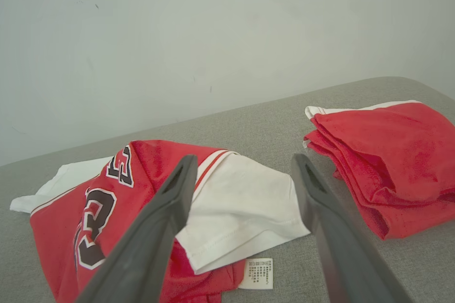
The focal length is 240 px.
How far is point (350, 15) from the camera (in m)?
0.533
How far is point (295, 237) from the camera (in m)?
0.215
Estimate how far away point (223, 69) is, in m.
0.578
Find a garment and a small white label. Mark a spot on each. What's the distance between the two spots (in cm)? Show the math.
Garment: at (421, 179), depth ≈ 19.7 cm
Small white label: at (258, 280), depth ≈ 19.8 cm
Gap across the image ≈ 16.2 cm
Depth gap = 19.8 − 19.7 = 0.1 cm
Total distance = √(gap across the image² + depth gap²) = √(16.2² + 0.1²) = 16.2 cm
